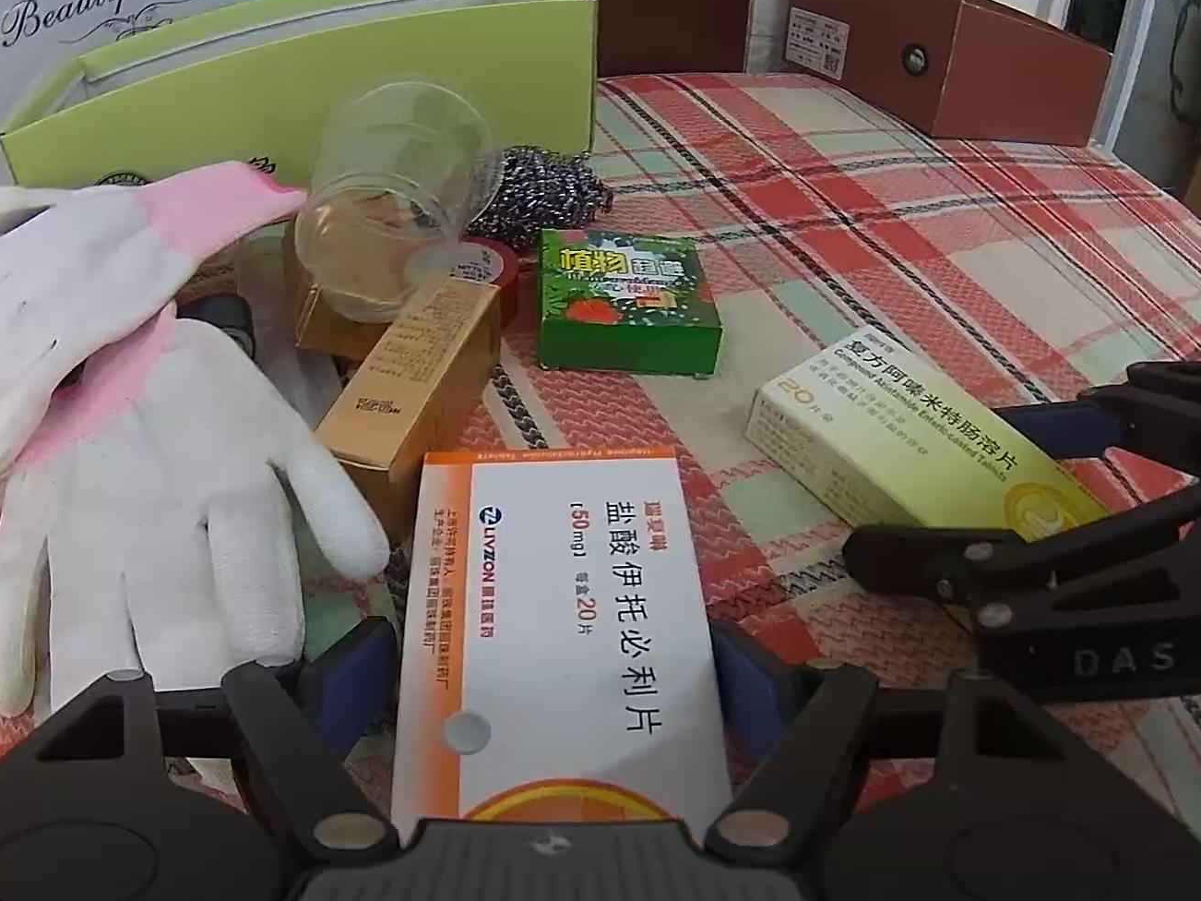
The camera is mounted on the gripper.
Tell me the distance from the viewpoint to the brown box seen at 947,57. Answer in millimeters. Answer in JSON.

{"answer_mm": 352}

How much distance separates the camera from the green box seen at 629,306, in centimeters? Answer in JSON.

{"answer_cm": 22.2}

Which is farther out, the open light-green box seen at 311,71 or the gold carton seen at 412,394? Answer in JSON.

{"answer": "open light-green box"}

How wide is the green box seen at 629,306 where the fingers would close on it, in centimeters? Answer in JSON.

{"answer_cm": 6.1}

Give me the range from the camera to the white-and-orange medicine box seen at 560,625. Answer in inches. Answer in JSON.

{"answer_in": 5.4}

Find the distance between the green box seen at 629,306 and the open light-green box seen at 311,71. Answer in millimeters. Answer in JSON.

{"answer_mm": 173}

